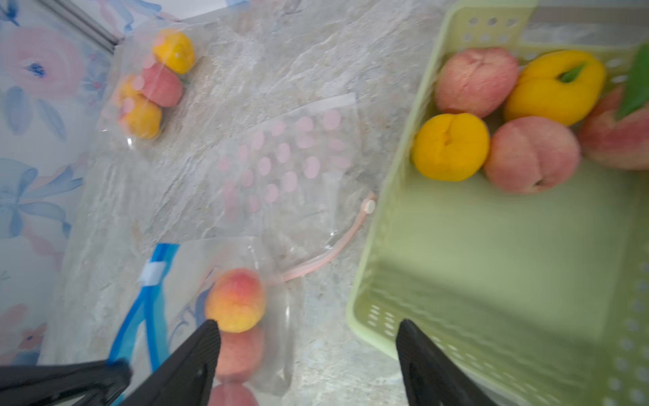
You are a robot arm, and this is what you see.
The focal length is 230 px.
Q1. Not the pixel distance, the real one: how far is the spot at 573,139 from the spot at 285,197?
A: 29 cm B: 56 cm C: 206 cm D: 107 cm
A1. A

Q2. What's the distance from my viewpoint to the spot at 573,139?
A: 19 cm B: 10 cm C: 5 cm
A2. A

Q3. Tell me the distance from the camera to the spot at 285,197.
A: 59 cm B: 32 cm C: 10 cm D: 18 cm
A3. B

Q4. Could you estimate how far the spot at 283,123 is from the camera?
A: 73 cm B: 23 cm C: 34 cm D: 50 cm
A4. C

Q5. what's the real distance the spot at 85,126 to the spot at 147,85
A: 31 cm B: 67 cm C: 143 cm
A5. A

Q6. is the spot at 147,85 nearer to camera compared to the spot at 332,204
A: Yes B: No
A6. B

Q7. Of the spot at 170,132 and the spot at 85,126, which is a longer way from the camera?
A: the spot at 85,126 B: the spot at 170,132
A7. A

